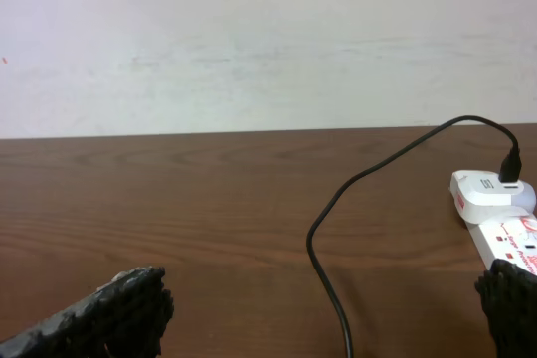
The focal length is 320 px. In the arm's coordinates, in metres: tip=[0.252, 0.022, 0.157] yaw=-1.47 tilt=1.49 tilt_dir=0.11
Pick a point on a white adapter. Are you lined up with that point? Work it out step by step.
White adapter: at (493, 203)
Going straight down, the gripper lands: below the image
Offset right in the image ≈ 0.158 m
Offset up in the image ≈ 0.191 m
Image right, in the arm's axes = (cos(yaw), sin(yaw)) = (cos(-1.47), sin(-1.47)) = (0.101, -0.995)
Image up, in the arm's axes = (-sin(yaw), cos(yaw)) = (0.995, 0.101)
Move = offset right × image right + offset up × image up = 0.158 × (0.101, -0.995) + 0.191 × (0.995, 0.101) = (0.206, -0.138) m
Target = tip + move = (0.252, 0.022) + (0.206, -0.138) = (0.458, -0.116) m
Distance to move = √(0.206² + (-0.138)²) = 0.248 m
Lined up (within 0.02 m)? 0.248 ≥ 0.02, so no
